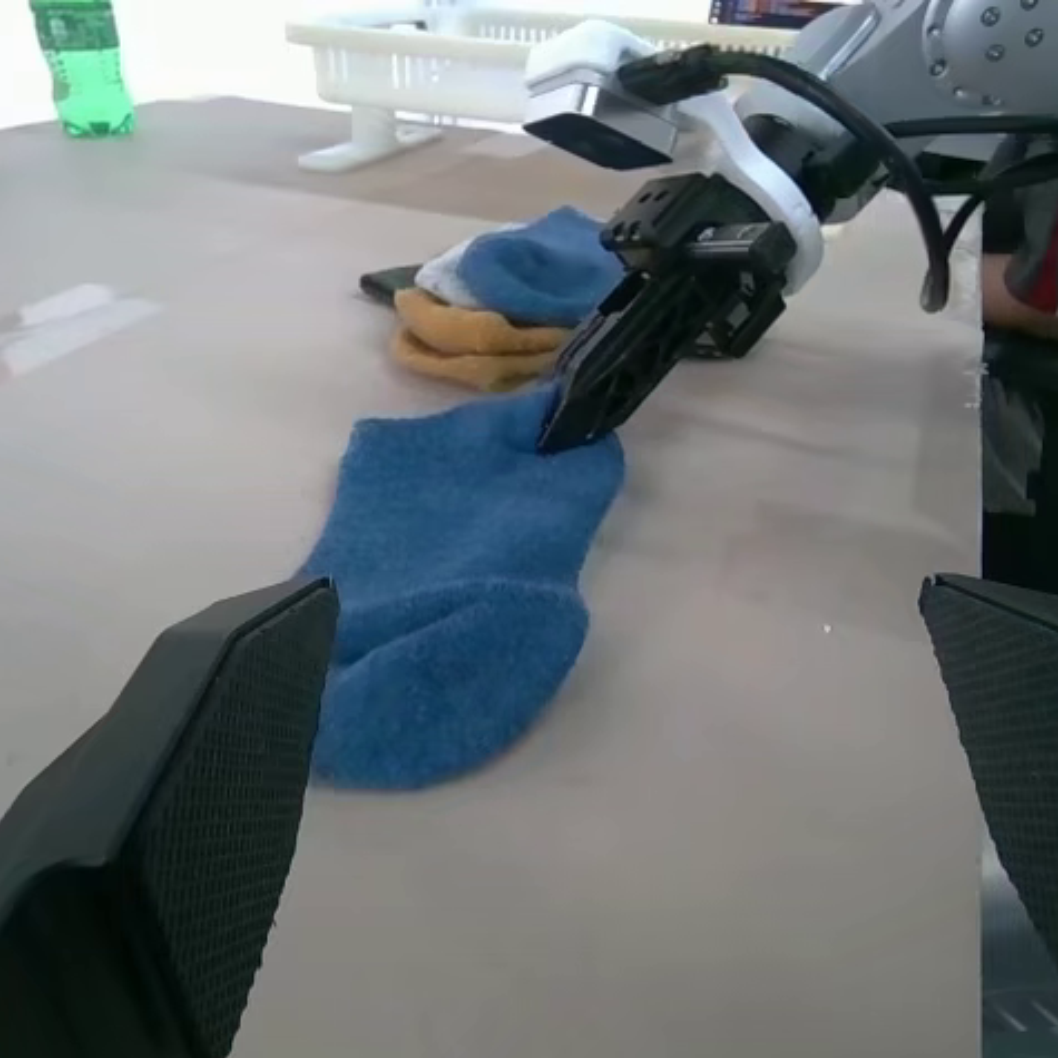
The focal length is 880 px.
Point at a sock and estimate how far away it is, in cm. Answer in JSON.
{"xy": [446, 328], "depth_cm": 35.5}
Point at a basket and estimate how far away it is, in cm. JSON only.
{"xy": [422, 61], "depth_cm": 54.6}
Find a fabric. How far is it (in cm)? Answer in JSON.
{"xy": [455, 540], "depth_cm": 25.1}
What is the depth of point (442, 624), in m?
0.216
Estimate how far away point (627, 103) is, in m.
0.277
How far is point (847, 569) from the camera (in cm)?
25.8
